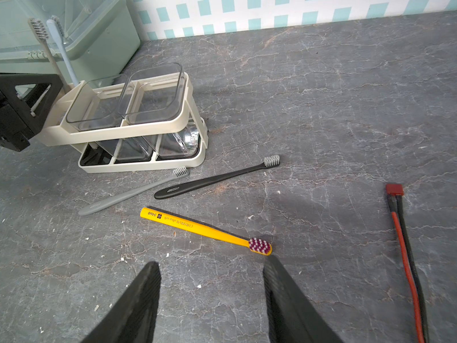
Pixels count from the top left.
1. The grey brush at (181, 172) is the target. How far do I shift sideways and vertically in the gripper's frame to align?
4.3 centimeters left and 5.0 centimeters down.
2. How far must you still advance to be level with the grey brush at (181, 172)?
19.4 centimeters.
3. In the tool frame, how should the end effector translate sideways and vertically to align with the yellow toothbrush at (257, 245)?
5.3 centimeters right and 7.8 centimeters down.
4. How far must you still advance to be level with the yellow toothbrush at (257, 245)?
9.0 centimeters.
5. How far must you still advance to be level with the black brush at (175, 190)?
17.4 centimeters.
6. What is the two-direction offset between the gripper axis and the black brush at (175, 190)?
4.9 centimeters left and 6.7 centimeters down.
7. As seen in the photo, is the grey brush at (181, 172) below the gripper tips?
No.
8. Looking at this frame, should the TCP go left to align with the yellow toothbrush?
No.
